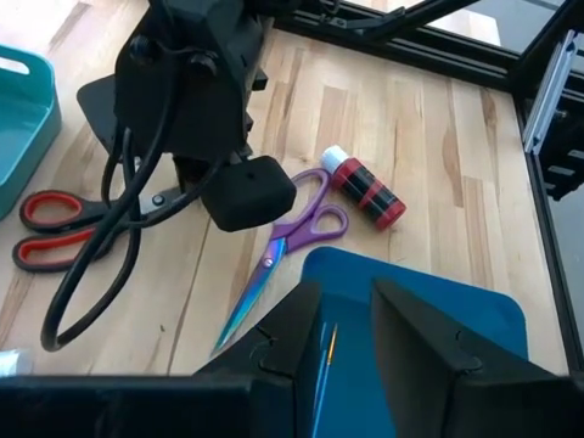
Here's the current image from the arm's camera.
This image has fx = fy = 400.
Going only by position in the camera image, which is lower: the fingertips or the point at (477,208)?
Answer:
the fingertips
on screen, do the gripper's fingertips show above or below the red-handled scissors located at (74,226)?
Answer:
below
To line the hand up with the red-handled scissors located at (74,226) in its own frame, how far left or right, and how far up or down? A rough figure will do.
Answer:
21 centimetres to the left and 6 centimetres down
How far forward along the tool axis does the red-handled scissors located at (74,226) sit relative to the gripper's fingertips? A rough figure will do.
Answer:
approx. 21 centimetres
